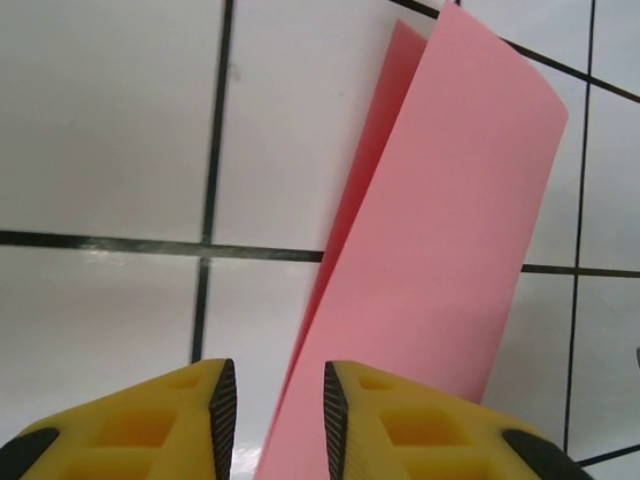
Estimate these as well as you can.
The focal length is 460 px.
Along the gripper's pointing direction, how far is the fingertip plane from the pink paper at x=415, y=303? Tell me briefly.
Still 0.076 m.
Exercise: find the lateral displacement from the fingertips to the pink paper at x=415, y=303. Tell me briefly.
Just about 0.054 m right.
